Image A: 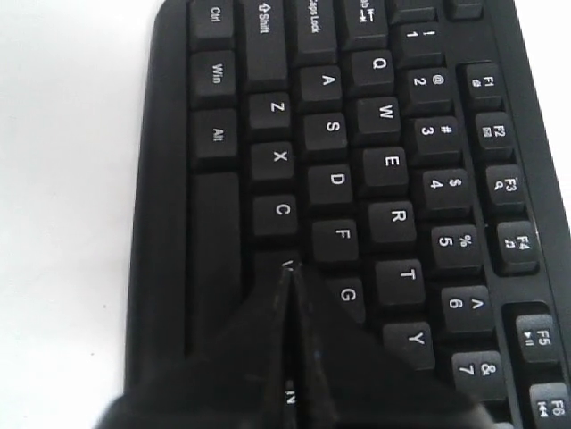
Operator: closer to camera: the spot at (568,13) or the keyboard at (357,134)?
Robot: the keyboard at (357,134)
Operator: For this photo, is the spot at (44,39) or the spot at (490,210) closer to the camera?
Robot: the spot at (490,210)
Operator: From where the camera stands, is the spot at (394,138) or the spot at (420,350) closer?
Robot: the spot at (420,350)
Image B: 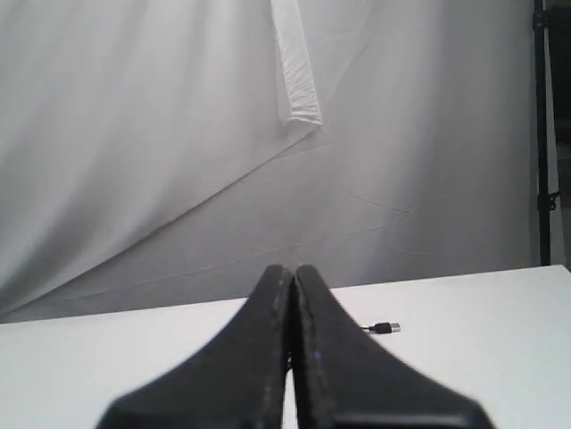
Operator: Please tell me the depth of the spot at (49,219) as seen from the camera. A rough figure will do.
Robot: approximately 1166 mm
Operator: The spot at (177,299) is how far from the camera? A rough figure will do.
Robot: approximately 1247 mm
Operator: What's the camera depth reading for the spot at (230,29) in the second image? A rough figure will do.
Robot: approximately 1046 mm
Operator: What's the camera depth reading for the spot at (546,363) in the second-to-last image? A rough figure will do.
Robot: approximately 130 mm
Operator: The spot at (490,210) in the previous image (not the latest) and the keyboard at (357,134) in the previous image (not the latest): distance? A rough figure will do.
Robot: approximately 50 mm
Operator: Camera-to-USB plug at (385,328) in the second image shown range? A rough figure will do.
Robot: approximately 595 mm
